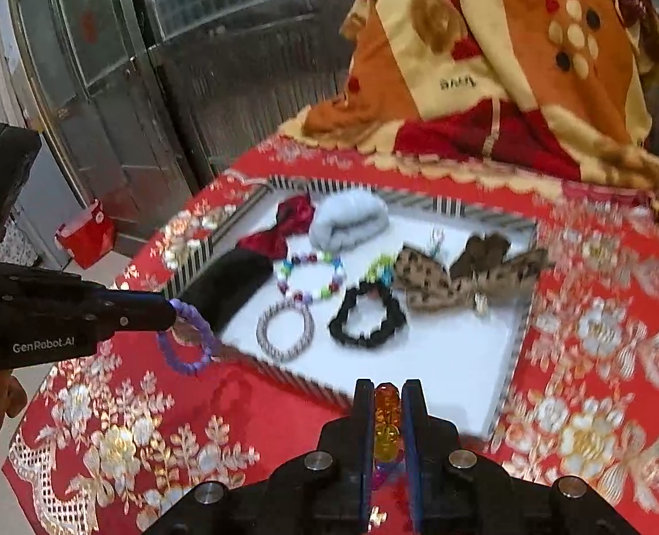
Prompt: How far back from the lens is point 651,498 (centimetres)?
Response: From the viewpoint of this photo, point 651,498 is 12.8 cm away.

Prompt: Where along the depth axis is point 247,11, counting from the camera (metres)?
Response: Relative to the camera, point 247,11 sits at a depth of 0.745 m.

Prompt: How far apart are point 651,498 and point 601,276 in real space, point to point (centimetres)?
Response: Between point 651,498 and point 601,276, the distance is 22.4 cm.

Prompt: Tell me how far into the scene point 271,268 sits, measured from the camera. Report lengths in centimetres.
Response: Point 271,268 appears at a camera distance of 35.9 cm.

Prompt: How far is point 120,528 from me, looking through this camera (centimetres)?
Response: The distance between the lens and point 120,528 is 20.3 cm.

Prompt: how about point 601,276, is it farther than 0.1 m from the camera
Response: yes

